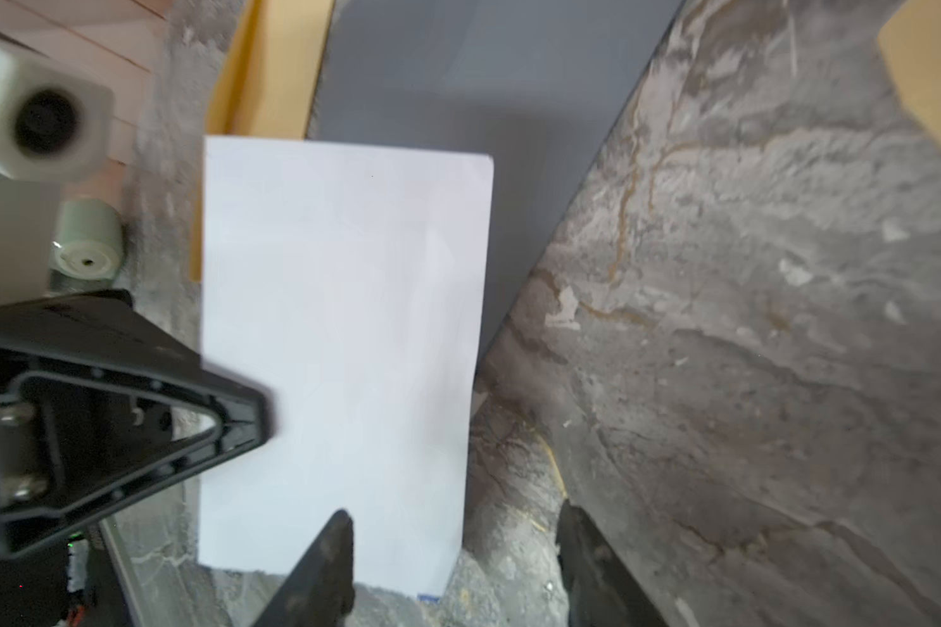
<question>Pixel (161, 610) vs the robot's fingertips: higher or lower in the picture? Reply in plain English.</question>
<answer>Pixel (161, 610) is lower in the picture.</answer>
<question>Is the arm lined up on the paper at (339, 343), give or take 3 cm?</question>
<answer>Nope</answer>
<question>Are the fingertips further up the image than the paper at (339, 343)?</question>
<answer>Nope.</answer>
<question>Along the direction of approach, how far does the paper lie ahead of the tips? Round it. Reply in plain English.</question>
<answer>4 cm along the approach axis.</answer>
